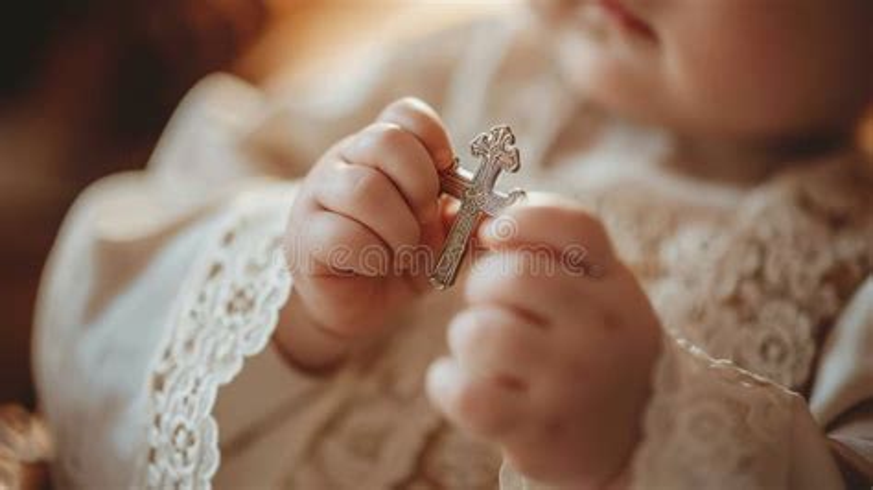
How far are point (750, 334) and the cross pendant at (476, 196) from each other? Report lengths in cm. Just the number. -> 10.3
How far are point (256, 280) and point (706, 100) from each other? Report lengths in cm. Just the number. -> 12.4
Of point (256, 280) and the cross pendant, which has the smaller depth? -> cross pendant
